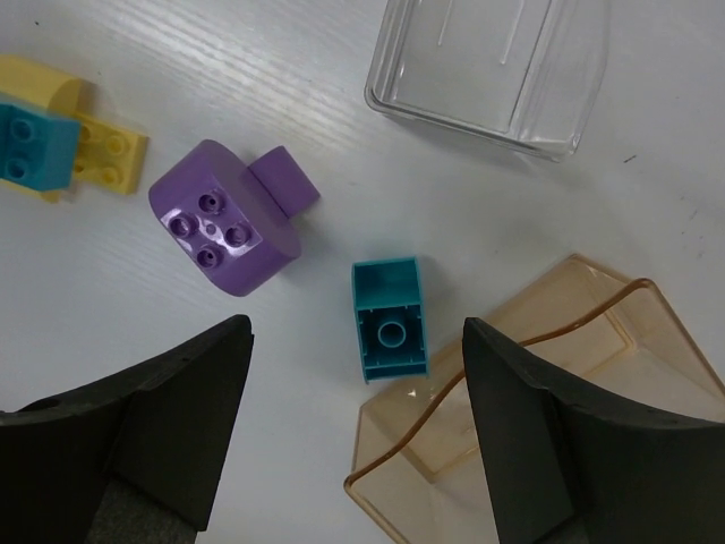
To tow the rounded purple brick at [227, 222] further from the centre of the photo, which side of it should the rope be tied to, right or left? left
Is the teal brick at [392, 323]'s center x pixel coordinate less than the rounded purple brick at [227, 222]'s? no
